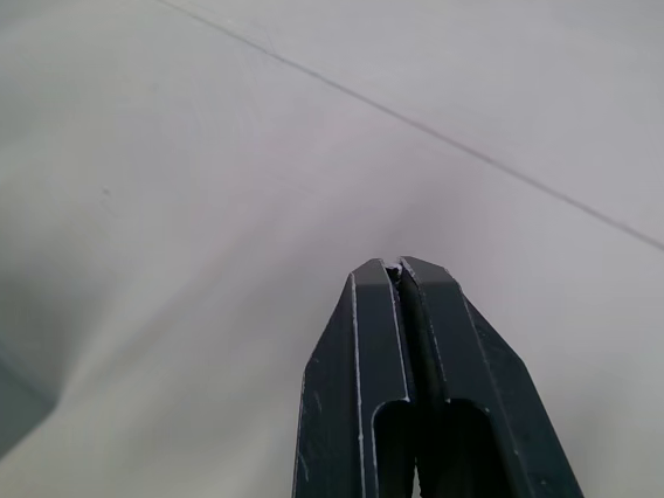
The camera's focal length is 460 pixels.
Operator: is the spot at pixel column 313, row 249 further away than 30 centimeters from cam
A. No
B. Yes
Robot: A.
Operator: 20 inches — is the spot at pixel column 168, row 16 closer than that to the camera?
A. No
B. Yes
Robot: B.
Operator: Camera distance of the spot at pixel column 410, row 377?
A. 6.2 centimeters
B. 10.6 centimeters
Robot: A.
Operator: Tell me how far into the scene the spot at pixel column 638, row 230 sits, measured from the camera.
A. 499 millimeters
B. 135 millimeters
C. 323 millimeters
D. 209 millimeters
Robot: D.
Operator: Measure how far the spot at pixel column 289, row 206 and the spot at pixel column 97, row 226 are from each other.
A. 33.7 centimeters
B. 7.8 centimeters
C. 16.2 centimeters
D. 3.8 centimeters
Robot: B.
